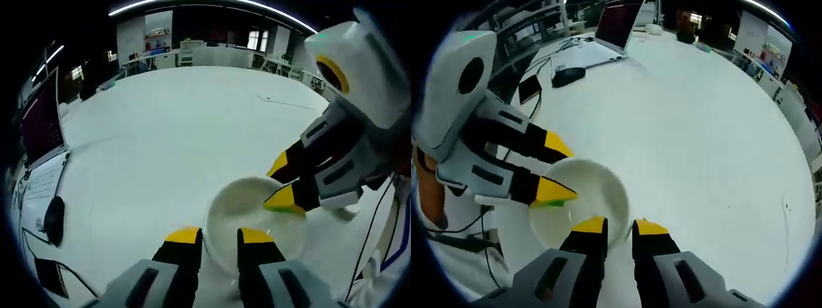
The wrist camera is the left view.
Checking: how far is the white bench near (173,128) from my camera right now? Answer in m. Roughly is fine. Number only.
0.30
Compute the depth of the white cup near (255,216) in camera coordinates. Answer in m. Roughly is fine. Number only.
0.13
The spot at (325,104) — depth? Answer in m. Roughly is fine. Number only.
0.59
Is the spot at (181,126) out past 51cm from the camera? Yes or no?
No.
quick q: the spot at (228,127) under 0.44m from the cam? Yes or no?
Yes.
